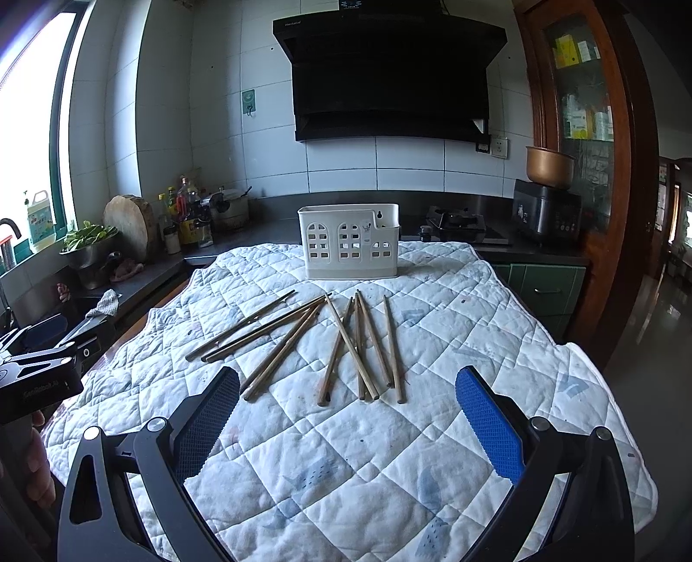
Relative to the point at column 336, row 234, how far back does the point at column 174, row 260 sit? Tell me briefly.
About 13.6 in further away.
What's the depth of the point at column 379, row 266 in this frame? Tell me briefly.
Around 20.8 in.
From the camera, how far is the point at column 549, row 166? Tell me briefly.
Depth: 26.9 in.
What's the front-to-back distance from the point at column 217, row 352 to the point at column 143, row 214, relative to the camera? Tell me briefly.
It's 15.0 in deeper.
